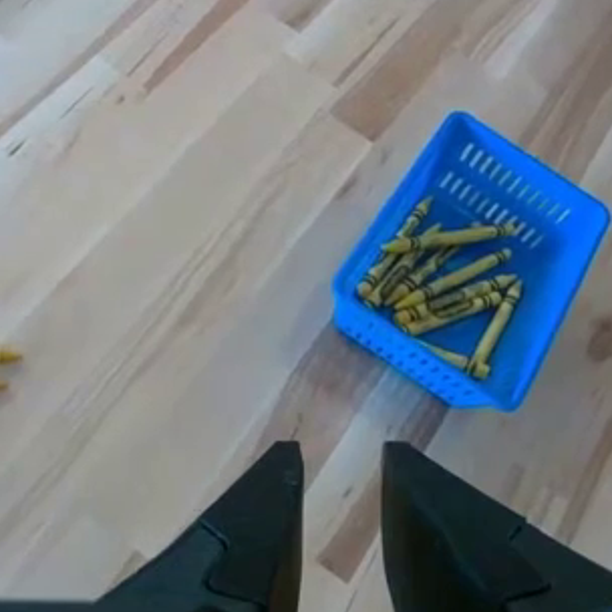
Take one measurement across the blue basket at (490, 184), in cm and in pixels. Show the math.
Physical span: about 15.1 cm
Opposite edges: (405, 374), (543, 166)
Span in the image = sqrt((543 - 405)^2 + (374 - 166)^2) = 250 px
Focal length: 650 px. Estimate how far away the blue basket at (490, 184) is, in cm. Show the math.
Depth = focal length * physical span / span in the image = 650 * 15.1 / 250 = 39.3 cm
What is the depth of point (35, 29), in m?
0.42
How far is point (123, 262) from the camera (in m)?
0.38
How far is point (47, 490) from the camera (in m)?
0.33
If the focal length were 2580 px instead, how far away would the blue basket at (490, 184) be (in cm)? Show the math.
Depth = focal length * physical span / span in the image = 2580 * 15.1 / 250 = 155.8 cm
